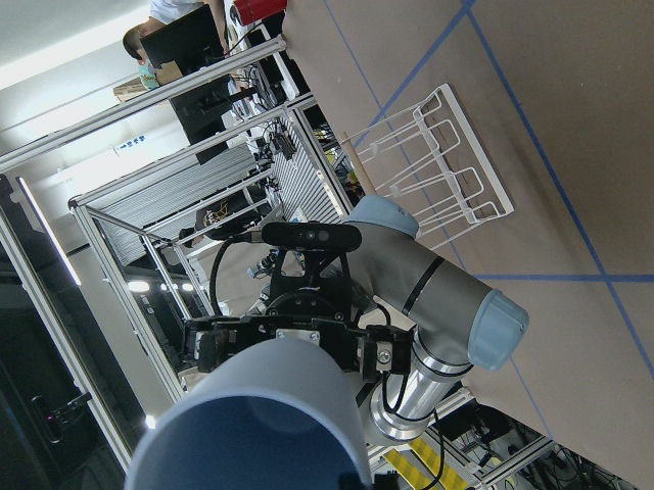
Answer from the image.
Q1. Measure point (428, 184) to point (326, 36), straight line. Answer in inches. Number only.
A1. 17.0

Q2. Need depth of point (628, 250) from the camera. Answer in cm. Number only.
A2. 55.5

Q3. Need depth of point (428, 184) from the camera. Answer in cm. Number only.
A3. 94.6

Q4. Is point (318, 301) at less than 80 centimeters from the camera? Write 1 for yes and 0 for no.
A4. 1

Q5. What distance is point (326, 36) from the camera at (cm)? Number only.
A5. 108.0

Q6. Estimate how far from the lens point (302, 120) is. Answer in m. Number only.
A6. 2.028

